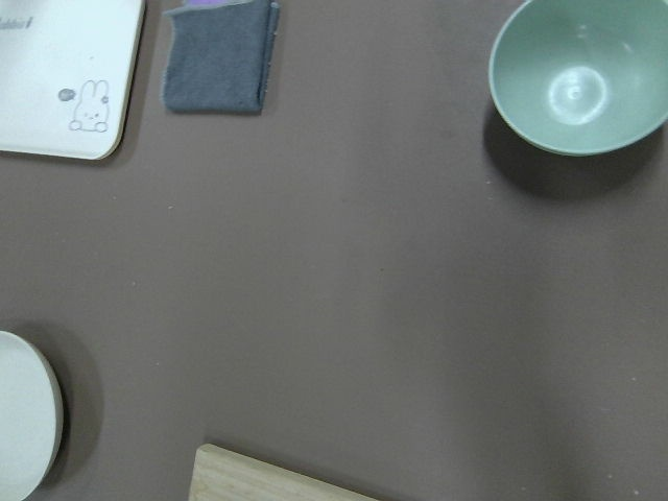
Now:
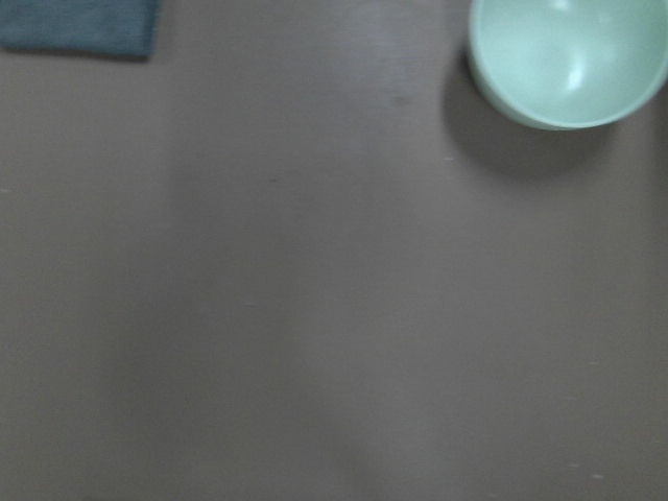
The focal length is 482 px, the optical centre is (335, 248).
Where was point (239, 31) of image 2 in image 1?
[323, 88]
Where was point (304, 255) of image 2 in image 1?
[361, 261]
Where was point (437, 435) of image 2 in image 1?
[465, 425]
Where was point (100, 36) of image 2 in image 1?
[229, 99]
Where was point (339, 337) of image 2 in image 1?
[385, 330]
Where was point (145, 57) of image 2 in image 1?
[258, 112]
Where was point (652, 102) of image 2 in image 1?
out of view
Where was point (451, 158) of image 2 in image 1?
[489, 182]
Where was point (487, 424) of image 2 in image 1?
[513, 421]
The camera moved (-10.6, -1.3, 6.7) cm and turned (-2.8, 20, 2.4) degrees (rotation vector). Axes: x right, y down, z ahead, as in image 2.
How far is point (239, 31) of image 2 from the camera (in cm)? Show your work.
Same point in image 1: (323, 88)
Lens distortion: small
With the camera's turn undone = (323, 88) rotated by (2.8, -20, -2.4) degrees = (136, 52)
Parallax in x = 136 − 239 = -103 px
Pixels from centre = 136 − 335 = -199 px
Depth = (focal length × move right − pixels from centre × move ahead) ÷ parallax = (482 × (-10.6) − (-199) × 6.7) ÷ (-103) = (-5109.2 − (-1333.3)) ÷ (-103) = -3775.9 ÷ (-103) = 36.7 cm
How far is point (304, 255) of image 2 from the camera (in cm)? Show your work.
Same point in image 1: (361, 261)
Lens distortion: small
With the camera's turn undone = (361, 261) rotated by (2.8, -20, -2.4) degrees = (189, 240)
Parallax in x = 189 − 304 = -115 px
Pixels from centre = 189 − 335 = -146 px
Depth = (focal length × move right − pixels from centre × move ahead) ÷ parallax = (482 × (-10.6) − (-146) × 6.7) ÷ (-115) = (-5109.2 − (-978.2)) ÷ (-115) = -4131 ÷ (-115) = 35.9 cm
